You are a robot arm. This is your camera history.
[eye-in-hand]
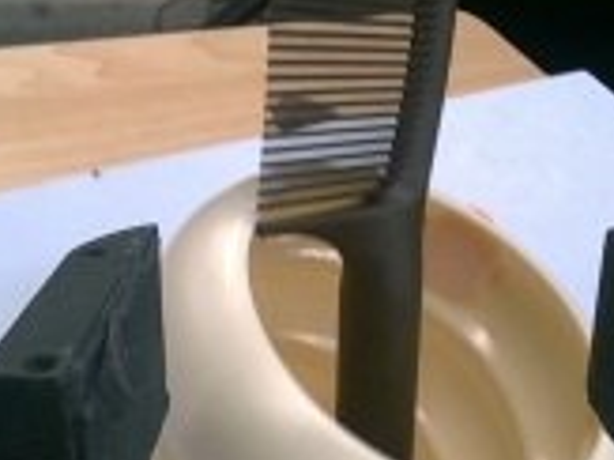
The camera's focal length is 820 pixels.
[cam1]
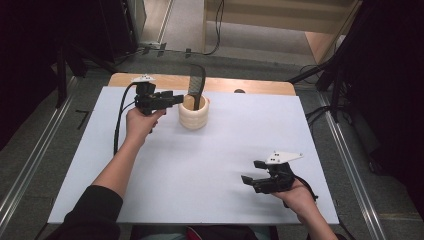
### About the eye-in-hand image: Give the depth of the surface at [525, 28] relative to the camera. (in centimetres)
roughly 135.9 cm

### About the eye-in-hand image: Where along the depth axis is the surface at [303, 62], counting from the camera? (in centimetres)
roughly 15.5 cm

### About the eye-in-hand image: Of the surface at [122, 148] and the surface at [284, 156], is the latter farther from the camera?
no

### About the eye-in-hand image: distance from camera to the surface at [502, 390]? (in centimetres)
roughly 20.0 cm

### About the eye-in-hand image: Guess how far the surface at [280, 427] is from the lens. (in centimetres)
roughly 13.1 cm

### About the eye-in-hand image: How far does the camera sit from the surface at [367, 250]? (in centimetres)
roughly 16.7 cm

